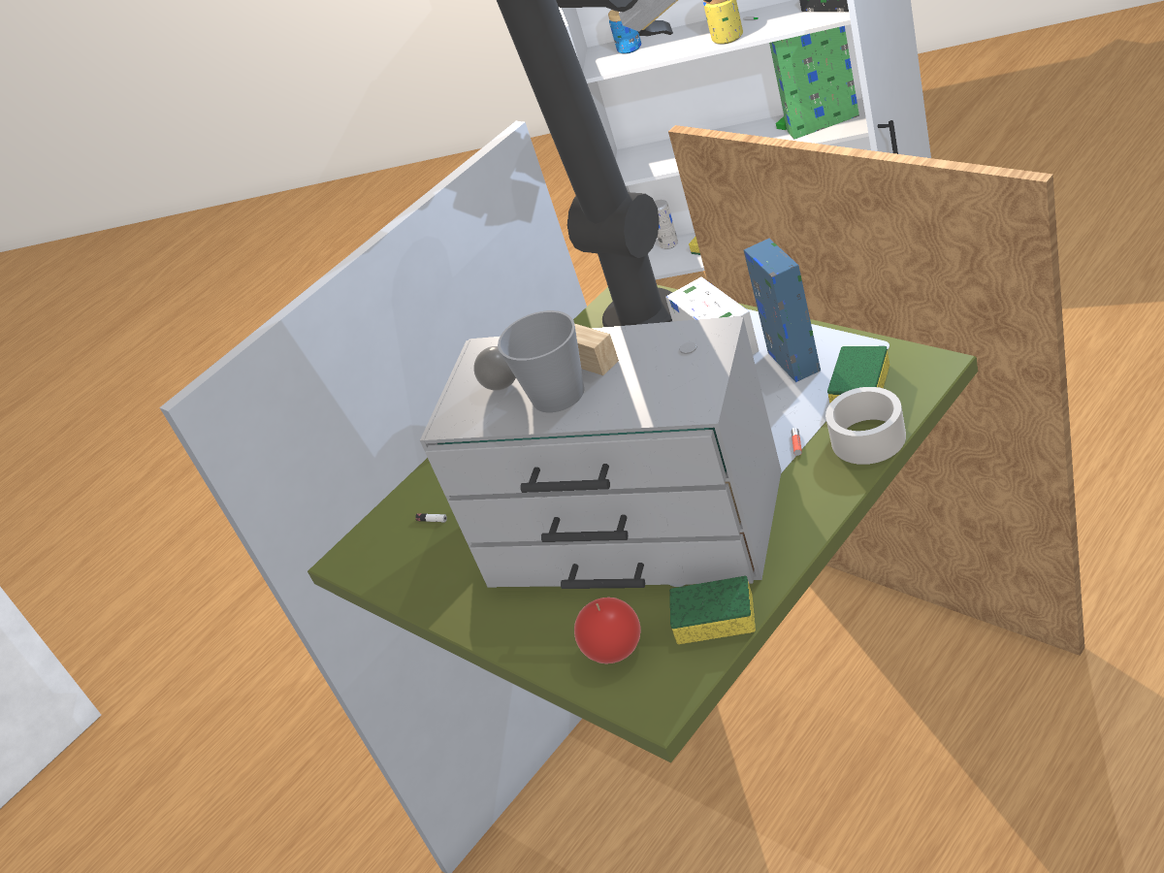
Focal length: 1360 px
**In the actual world, the sponge seen at (711, 610) is how far from the box seen at (783, 309)? Roughly is fine.**
0.5 metres

**Which object lies further away from the lens, the box seen at (783, 309) or the sponge seen at (711, 610)?
A) the sponge
B) the box**
B) the box

**What's the depth of the spot at pixel (499, 521) in this frame?
A) 3.2 metres
B) 0.8 metres
C) 1.6 metres**
C) 1.6 metres

**Find the depth of the spot at pixel (366, 675).
A) 0.6 metres
B) 1.1 metres
C) 0.3 metres
D) 2.2 metres**
D) 2.2 metres

**If I drew a straight line from the ball seen at (493, 370) to the spot at pixel (366, 675), how long would it be?
A) 0.8 metres
B) 0.4 metres**
A) 0.8 metres

**How far into the scene is the ball seen at (493, 370), counting from the camera?
A) 2.7 metres
B) 1.6 metres**
B) 1.6 metres

**What's the depth of the spot at pixel (565, 113) in this frame?
A) 1.8 metres
B) 1.0 metres**
A) 1.8 metres

